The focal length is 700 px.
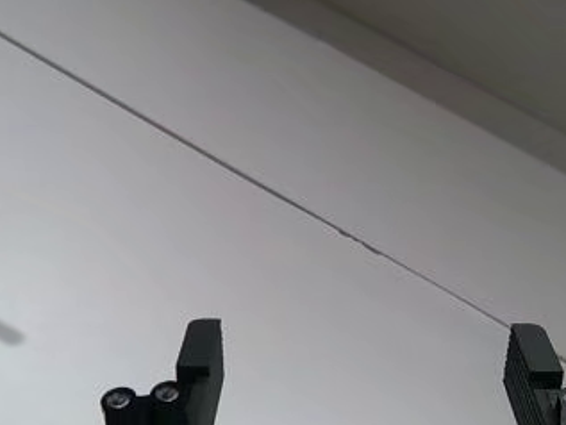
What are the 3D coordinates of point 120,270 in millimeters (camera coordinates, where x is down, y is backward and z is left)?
(28, -360, 81)

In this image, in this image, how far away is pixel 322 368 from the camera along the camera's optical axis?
1.204 feet

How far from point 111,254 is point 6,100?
132 millimetres

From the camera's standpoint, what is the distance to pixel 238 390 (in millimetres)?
334

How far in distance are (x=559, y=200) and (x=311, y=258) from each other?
12.82 inches

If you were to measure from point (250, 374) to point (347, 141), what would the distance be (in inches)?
10.65

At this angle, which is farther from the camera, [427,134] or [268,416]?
[427,134]

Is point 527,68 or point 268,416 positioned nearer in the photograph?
point 268,416

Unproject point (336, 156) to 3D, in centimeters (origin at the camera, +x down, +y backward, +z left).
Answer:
(-4.4, -54.4, -4.2)

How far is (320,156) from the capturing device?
533 mm

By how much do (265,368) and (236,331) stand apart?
2.4 cm

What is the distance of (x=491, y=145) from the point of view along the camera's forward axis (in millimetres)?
686

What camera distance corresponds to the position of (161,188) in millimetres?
423

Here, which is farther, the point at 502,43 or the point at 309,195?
the point at 502,43

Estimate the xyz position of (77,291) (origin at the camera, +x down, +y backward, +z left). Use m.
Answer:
(0.037, -0.339, 0.096)

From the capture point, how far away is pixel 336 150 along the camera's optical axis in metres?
0.55

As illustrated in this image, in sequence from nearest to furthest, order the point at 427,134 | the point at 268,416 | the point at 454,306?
the point at 268,416 < the point at 454,306 < the point at 427,134

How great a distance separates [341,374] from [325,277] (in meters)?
0.07

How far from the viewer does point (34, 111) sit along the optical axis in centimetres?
42.9

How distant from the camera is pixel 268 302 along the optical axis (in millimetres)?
386

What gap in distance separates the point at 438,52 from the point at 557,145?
179 millimetres

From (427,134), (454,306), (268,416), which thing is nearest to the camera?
(268,416)

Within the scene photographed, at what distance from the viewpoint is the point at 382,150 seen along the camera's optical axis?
1.913 ft
